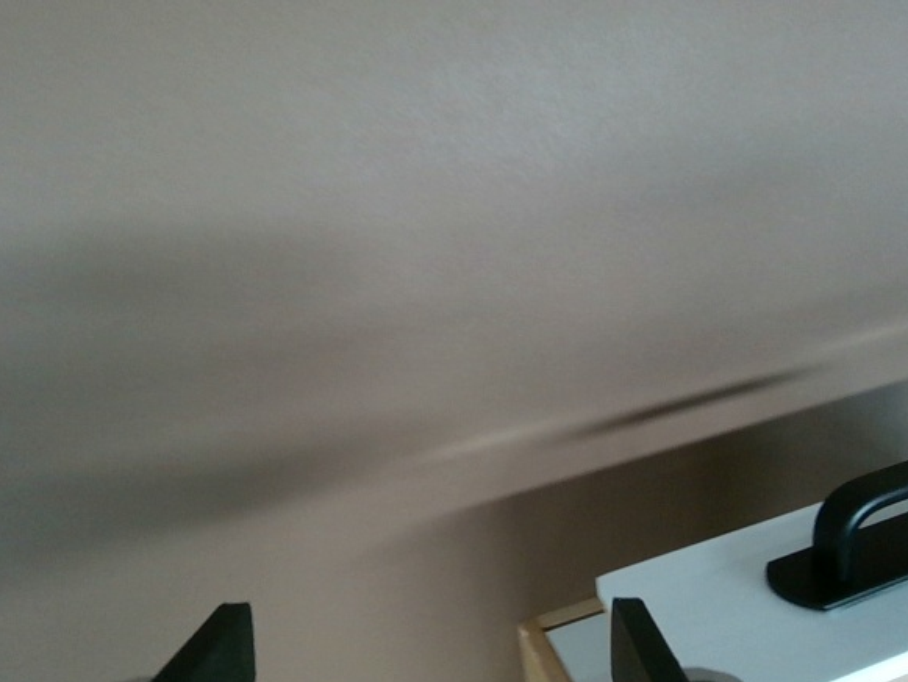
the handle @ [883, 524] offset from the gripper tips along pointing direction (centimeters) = 8.1
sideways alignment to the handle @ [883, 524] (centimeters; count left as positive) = -17.8
